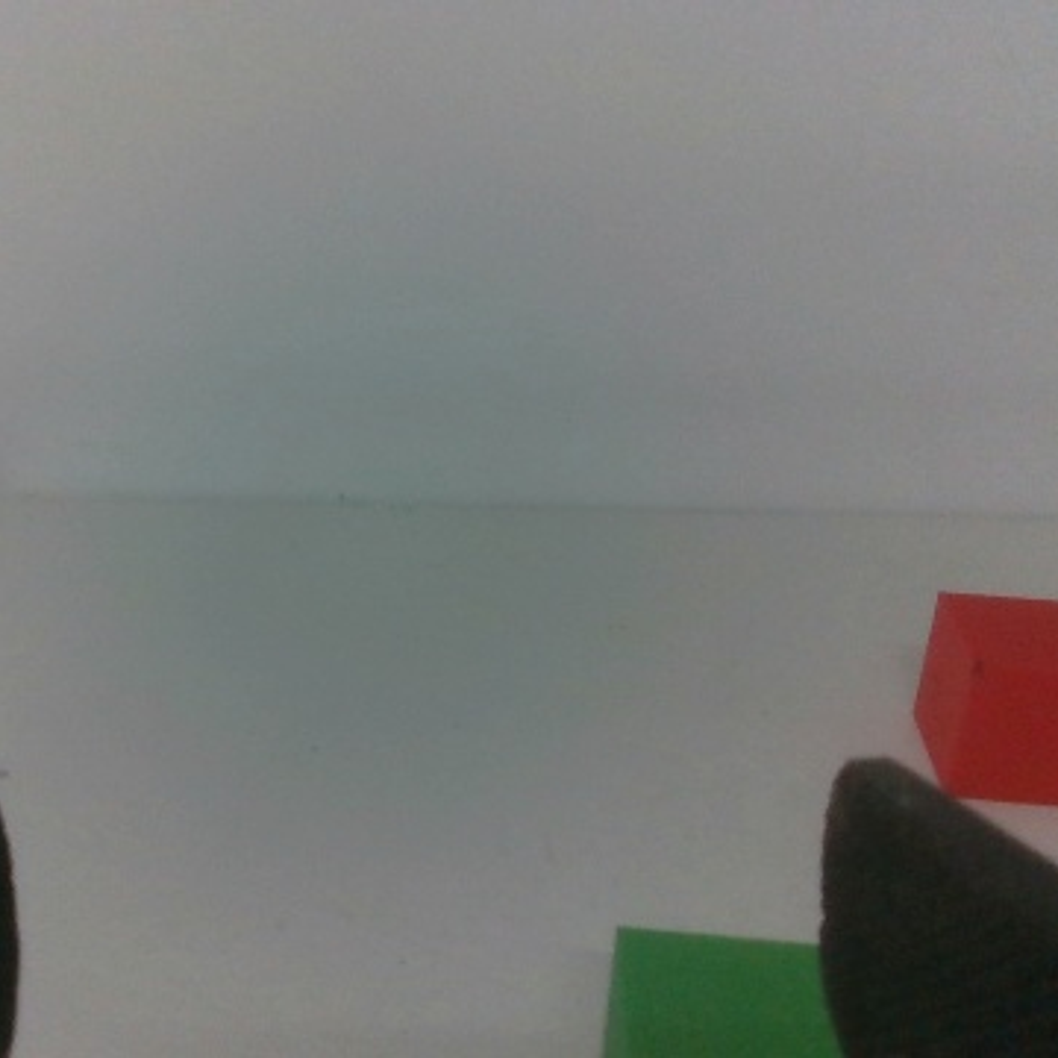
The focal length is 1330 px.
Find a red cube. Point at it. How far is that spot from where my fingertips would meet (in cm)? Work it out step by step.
Where the fingertips would meet: at (416, 876), depth ≈ 11.9 cm
Red cube: at (1030, 677), depth ≈ 42.5 cm
Ahead = object depth - fingertip depth = 42.5 - 11.9 = 30.6 cm
Right of the fingertips ≈ 20.5 cm
Down from the fingertips ≈ 1.6 cm
Straight-line distance = sqrt(ahead^2 + right^2 + down^2) = sqrt(30.6^2 + 20.5^2 + 1.6^2) = 36.9 cm
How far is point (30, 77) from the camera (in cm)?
56.9
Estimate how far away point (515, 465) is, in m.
0.64
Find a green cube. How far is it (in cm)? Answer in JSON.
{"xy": [709, 994], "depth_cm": 29.7}
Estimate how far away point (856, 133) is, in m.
0.58
